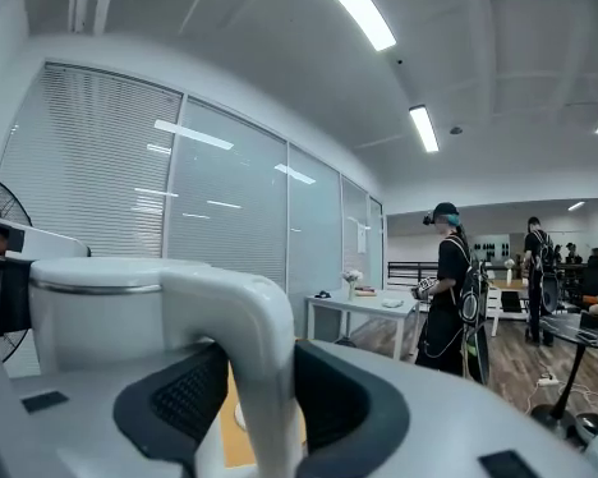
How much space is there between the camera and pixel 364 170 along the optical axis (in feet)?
10.934

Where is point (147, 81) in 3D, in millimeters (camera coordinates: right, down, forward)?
(-951, -1073, 816)

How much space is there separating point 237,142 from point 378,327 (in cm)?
313.4

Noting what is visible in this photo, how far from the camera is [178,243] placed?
104.4 cm

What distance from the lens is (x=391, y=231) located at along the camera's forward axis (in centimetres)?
488.2

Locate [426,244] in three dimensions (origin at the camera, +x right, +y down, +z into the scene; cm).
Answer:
(308.3, 13.2, 438.6)

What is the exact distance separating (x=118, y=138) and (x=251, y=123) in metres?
1.061

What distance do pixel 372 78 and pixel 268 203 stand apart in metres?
2.266

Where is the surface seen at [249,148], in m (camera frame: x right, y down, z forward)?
(-0.392, -0.758, 1.485)

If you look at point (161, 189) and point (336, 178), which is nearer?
point (161, 189)

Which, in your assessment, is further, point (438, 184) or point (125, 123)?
point (438, 184)

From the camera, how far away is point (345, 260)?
2.608m

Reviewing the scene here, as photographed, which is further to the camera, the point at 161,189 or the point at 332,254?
the point at 332,254

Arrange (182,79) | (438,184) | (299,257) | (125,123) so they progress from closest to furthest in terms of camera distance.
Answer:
(125,123), (182,79), (299,257), (438,184)

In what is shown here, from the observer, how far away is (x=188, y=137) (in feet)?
3.574

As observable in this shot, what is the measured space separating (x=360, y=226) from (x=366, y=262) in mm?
604

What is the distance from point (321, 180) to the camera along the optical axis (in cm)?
225.2

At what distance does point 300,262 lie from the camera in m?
1.913

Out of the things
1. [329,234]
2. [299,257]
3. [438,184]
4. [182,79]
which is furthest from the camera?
[438,184]

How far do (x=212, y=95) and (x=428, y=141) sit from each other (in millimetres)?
2784

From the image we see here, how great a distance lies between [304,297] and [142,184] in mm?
1716

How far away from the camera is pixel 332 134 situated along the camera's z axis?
2.565 meters

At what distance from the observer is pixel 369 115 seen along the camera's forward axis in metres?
2.846
